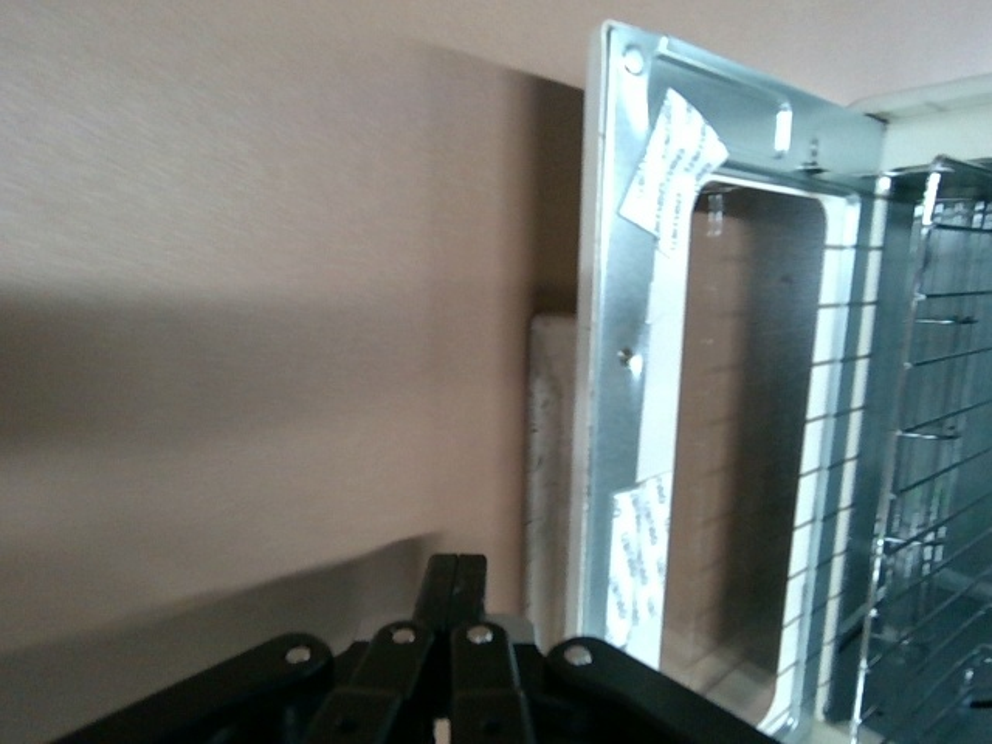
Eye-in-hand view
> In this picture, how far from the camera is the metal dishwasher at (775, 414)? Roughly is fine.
307 millimetres
